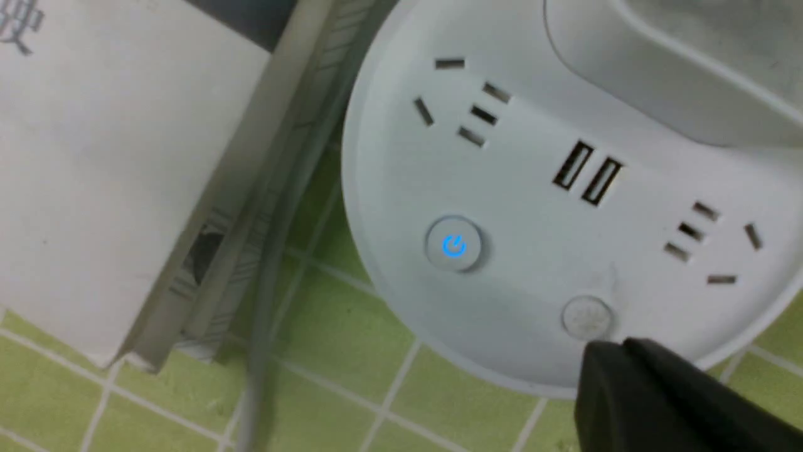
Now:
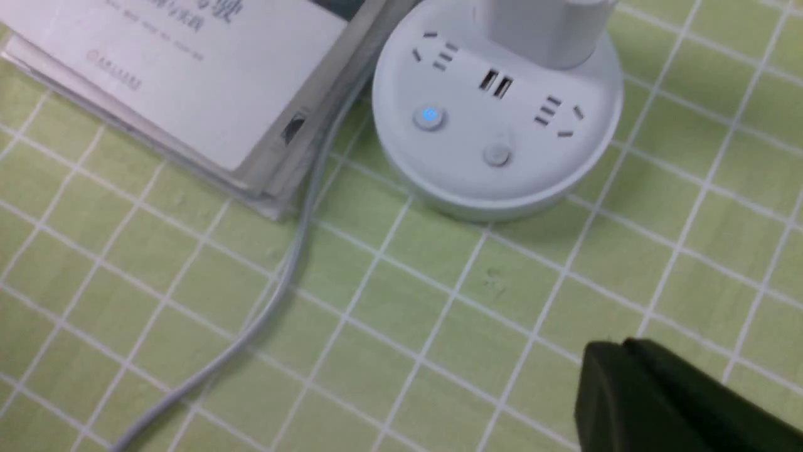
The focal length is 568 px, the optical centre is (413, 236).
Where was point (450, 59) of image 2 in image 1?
[494, 120]
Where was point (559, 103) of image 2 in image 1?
[717, 216]
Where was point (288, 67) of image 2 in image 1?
[168, 157]
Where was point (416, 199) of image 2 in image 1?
hidden
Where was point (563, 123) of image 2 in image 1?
[721, 258]
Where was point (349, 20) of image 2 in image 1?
[273, 45]
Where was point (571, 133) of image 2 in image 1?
[733, 278]
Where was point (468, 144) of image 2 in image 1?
[531, 297]
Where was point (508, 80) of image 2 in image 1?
[613, 165]
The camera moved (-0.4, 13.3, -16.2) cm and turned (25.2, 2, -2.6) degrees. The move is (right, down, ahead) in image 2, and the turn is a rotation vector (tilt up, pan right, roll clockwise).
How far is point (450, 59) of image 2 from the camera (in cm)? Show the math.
In image 1: (494, 120)
Lens distortion: small
Corrected for the turn = (494, 120) rotated by (-25.2, -2, 2.6) degrees = (474, 377)
Shift in y = 377 − 59 = 318 px
Pixels from centre = 377 − 236 = 141 px
Depth = (focal length × move down − pixels from centre × move ahead) ÷ shift = (568 × 13.3 − 141 × (-16.2)) ÷ 318 = (7554.4 − (-2284.2)) ÷ 318 = 9838.6 ÷ 318 = 30.9 cm
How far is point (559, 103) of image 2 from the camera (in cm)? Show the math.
In image 1: (717, 216)
Lens distortion: small
Corrected for the turn = (717, 216) rotated by (-25.2, -2, 2.6) degrees = (713, 492)
Shift in y = 492 − 103 = 389 px
Pixels from centre = 492 − 236 = 256 px
Depth = (focal length × move down − pixels from centre × move ahead) ÷ shift = (568 × 13.3 − 256 × (-16.2)) ÷ 389 = (7554.4 − (-4147.2)) ÷ 389 = 11701.6 ÷ 389 = 30.1 cm
